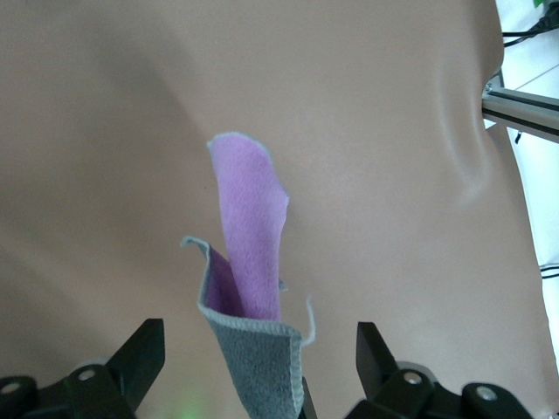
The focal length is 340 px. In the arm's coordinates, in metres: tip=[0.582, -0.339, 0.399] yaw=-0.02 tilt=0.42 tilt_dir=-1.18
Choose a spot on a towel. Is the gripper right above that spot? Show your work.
Towel: pixel (251, 261)
Spot straight below the gripper: (261, 341)
Error right in the picture ≈ 0.002 m
Error up in the picture ≈ 0.014 m
Picture right, in the arm's axes = (cos(yaw), sin(yaw)) = (cos(-0.02), sin(-0.02)) = (1.000, -0.020)
Picture up, in the arm's axes = (-sin(yaw), cos(yaw)) = (0.020, 1.000)
Move = error right × picture right + error up × picture up = 0.002 × (1.000, -0.020) + 0.014 × (0.020, 1.000) = (0.002, 0.014) m
Goal = tip + move = (0.582, -0.339) + (0.002, 0.014) = (0.584, -0.325) m
Distance to move = √(0.002² + 0.014²) = 0.014 m
Lined up (within 0.02 m)? 0.014 < 0.02, so yes
